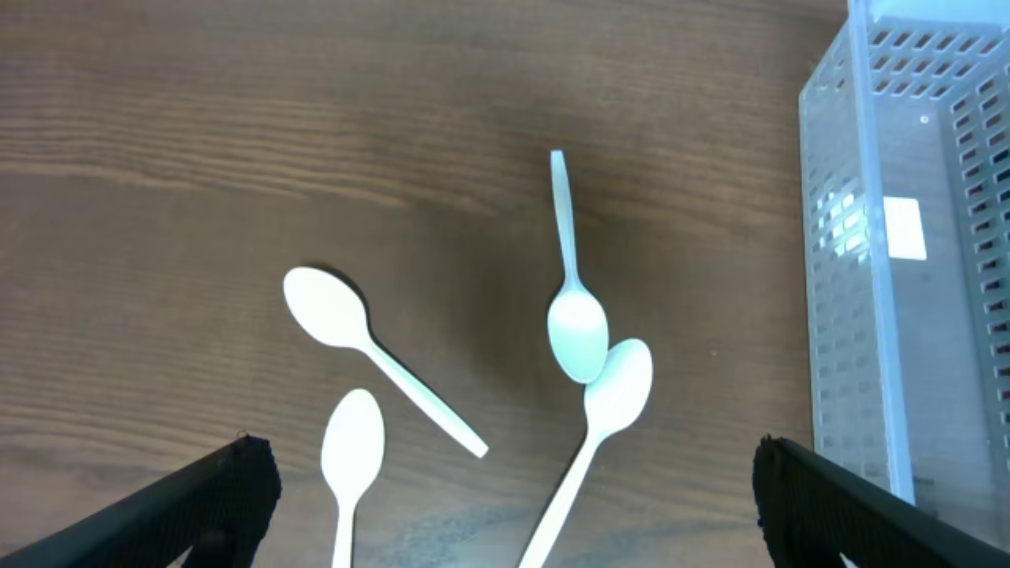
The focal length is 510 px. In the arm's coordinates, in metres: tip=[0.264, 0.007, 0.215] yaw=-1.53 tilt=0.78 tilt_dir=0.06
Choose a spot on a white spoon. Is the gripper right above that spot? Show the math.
White spoon: at (355, 431)
Going straight down, the gripper lands at: (509, 461)
Gap right in the image ≈ -0.093 m
Gap up in the image ≈ 0.016 m
Image right, in the arm's axes = (cos(yaw), sin(yaw)) = (cos(-1.53), sin(-1.53)) = (0.041, -0.999)
Image up, in the arm's axes = (-sin(yaw), cos(yaw)) = (0.999, 0.041)
Move = gap right × image right + gap up × image up = -0.093 × (0.041, -0.999) + 0.016 × (0.999, 0.041) = (0.012, 0.094) m
New position = tip + move = (0.264, 0.007) + (0.012, 0.094) = (0.276, 0.101) m
Length of the move = √(0.012² + 0.094²) = 0.095 m
Lined up (within 0.02 m)? 0.095 ≥ 0.02, so no
